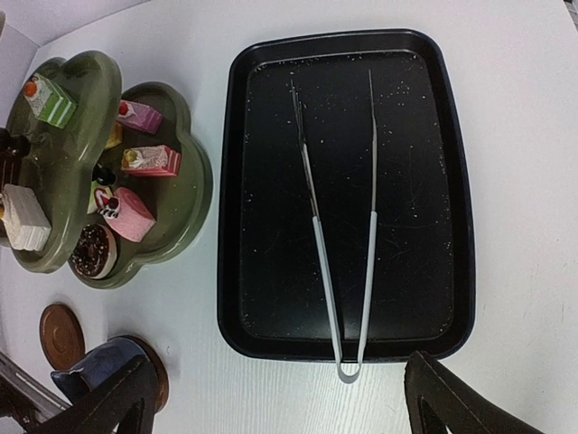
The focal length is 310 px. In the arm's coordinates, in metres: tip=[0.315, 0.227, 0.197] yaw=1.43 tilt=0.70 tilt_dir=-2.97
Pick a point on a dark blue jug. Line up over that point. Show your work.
Dark blue jug: pixel (95, 362)
Spot straight below the gripper: (330, 314)
Error right in the image ≈ -0.239 m
Error up in the image ≈ -0.063 m
Image right, in the arm's axes = (cos(yaw), sin(yaw)) = (cos(1.43), sin(1.43)) = (0.140, 0.990)
Image up, in the arm's axes = (-sin(yaw), cos(yaw)) = (-0.990, 0.140)
Move = error right × image right + error up × image up = -0.239 × (0.140, 0.990) + (-0.063) × (-0.990, 0.140) = (0.029, -0.245) m
New position = tip + move = (0.315, 0.227) + (0.029, -0.245) = (0.344, -0.018) m
Length of the move = √(0.029² + (-0.245)²) = 0.247 m
Lined up before moving (within 0.02 m)? 0.247 ≥ 0.02, so no
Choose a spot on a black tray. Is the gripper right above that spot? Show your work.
Black tray: pixel (452, 180)
Spot straight below the gripper: (330, 314)
Error right in the image ≈ 0.124 m
Error up in the image ≈ 0.119 m
Image right, in the arm's axes = (cos(yaw), sin(yaw)) = (cos(1.43), sin(1.43)) = (0.140, 0.990)
Image up, in the arm's axes = (-sin(yaw), cos(yaw)) = (-0.990, 0.140)
Move = error right × image right + error up × image up = 0.124 × (0.140, 0.990) + 0.119 × (-0.990, 0.140) = (-0.100, 0.139) m
New position = tip + move = (0.315, 0.227) + (-0.100, 0.139) = (0.215, 0.366) m
Length of the move = √((-0.100)² + 0.139²) = 0.171 m
Lined up (within 0.02 m)? 0.171 ≥ 0.02, so no
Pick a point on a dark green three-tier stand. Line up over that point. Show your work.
Dark green three-tier stand: pixel (185, 193)
Spot straight below the gripper: (330, 314)
Error right in the image ≈ -0.159 m
Error up in the image ≈ 0.126 m
Image right, in the arm's axes = (cos(yaw), sin(yaw)) = (cos(1.43), sin(1.43)) = (0.140, 0.990)
Image up, in the arm's axes = (-sin(yaw), cos(yaw)) = (-0.990, 0.140)
Move = error right × image right + error up × image up = -0.159 × (0.140, 0.990) + 0.126 × (-0.990, 0.140) = (-0.147, -0.140) m
New position = tip + move = (0.315, 0.227) + (-0.147, -0.140) = (0.168, 0.087) m
Length of the move = √((-0.147)² + (-0.140)²) = 0.203 m
Lined up before moving (within 0.02 m)? 0.203 ≥ 0.02, so no
